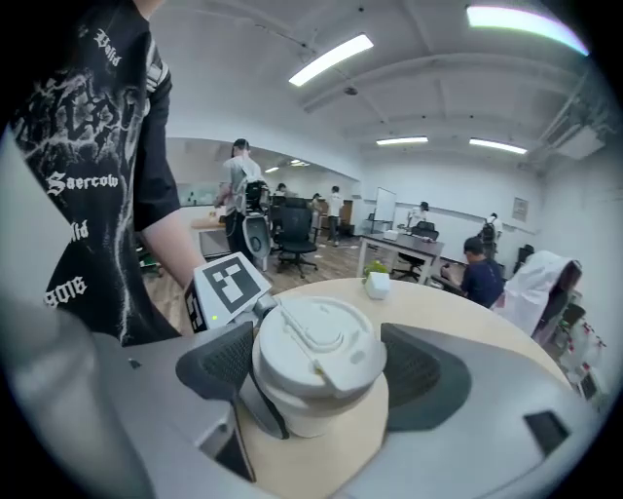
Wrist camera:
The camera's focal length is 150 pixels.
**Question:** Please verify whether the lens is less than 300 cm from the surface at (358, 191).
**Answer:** no

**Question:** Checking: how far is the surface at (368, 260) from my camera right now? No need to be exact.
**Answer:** ~329 cm

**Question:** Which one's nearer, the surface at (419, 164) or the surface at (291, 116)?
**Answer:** the surface at (291, 116)

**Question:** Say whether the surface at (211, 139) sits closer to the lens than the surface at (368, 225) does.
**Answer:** yes

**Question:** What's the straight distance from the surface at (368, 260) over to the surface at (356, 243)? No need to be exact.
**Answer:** ~158 cm

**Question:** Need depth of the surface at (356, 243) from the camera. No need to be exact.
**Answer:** ~478 cm

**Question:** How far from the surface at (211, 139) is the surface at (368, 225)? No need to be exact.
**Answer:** ~510 cm

